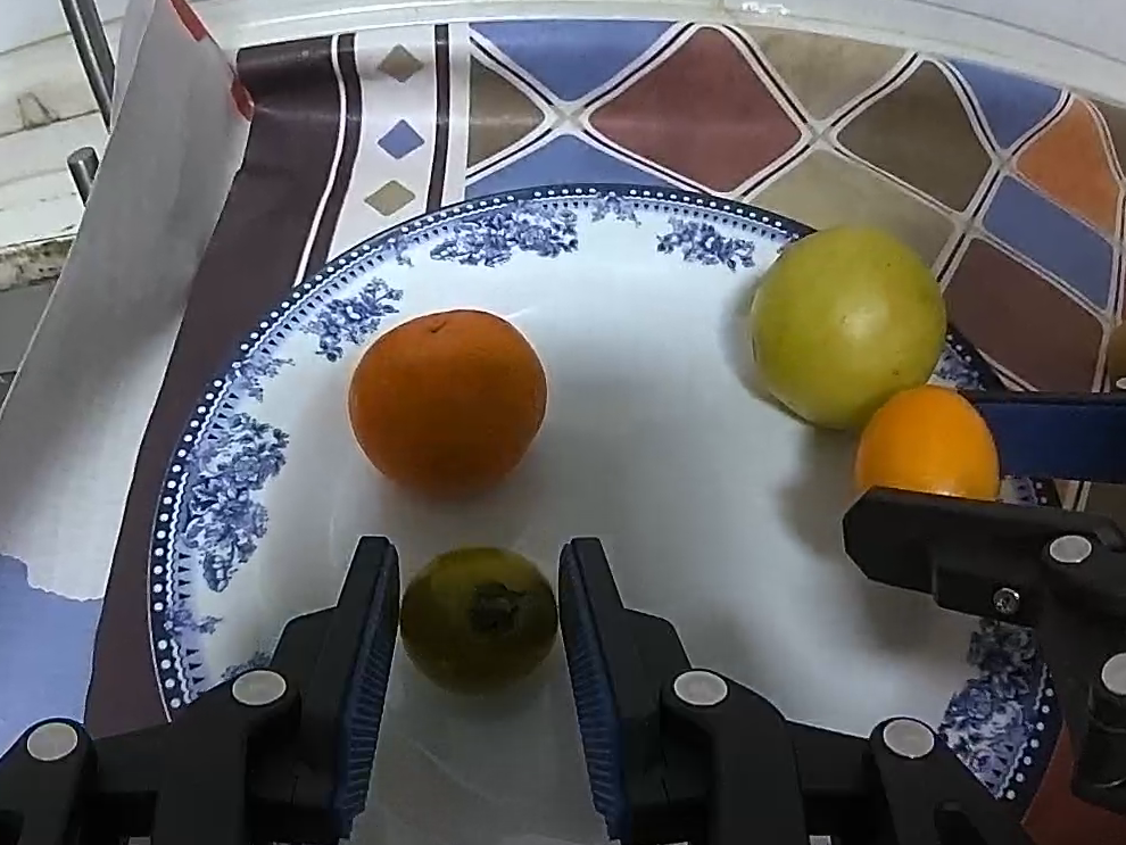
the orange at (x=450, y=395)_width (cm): 4.1
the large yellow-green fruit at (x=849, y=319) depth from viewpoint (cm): 14.0
